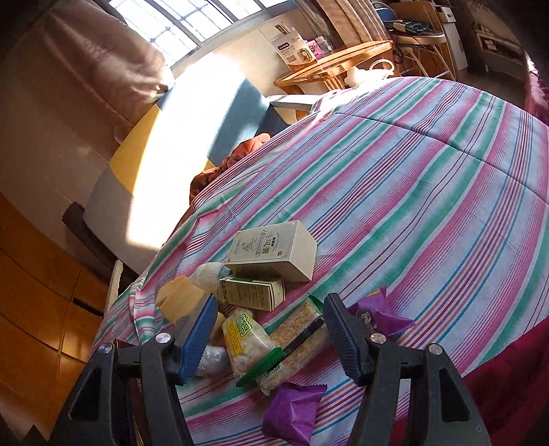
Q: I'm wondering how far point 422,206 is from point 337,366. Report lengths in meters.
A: 0.192 m
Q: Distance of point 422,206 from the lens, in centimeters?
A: 19.1 cm
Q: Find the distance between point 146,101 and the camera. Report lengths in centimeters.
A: 71.6 cm
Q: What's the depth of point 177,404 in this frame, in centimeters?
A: 4.5 cm
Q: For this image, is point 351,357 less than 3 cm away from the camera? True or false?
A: False
